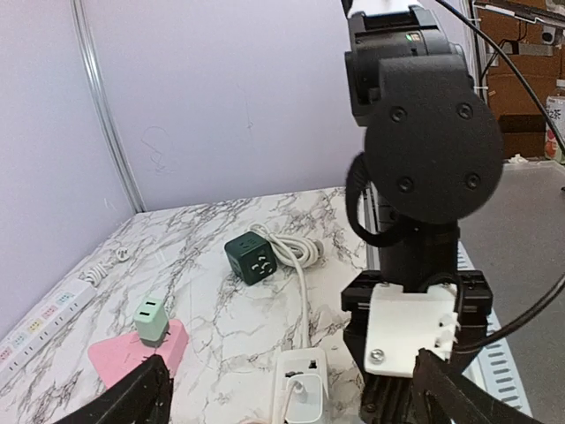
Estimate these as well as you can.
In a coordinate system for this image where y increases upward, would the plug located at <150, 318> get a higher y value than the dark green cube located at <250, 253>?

No.

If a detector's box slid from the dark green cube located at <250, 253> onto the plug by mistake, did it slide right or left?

Left.

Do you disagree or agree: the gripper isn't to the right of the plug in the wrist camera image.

Disagree.

